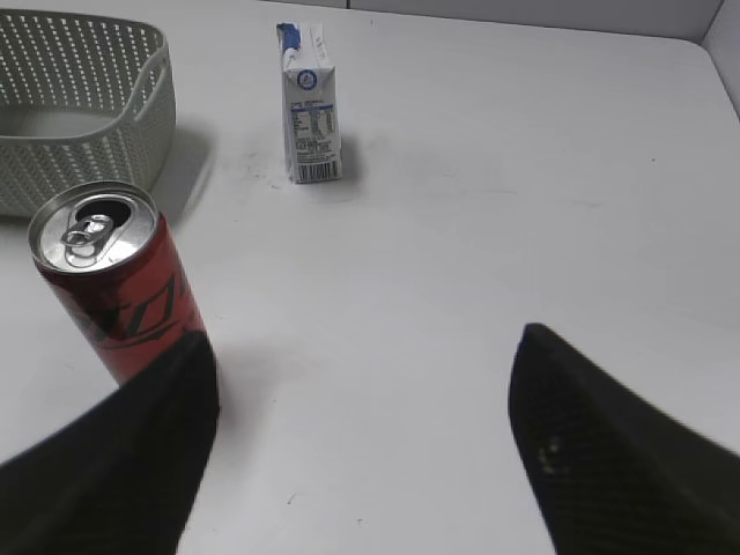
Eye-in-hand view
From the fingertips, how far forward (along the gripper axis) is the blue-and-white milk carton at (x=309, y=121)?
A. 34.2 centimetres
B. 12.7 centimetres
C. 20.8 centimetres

A

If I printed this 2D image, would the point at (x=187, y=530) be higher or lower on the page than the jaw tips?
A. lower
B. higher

A

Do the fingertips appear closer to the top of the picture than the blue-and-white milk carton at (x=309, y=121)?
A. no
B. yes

A

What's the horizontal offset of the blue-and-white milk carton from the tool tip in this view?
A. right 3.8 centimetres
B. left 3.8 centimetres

B

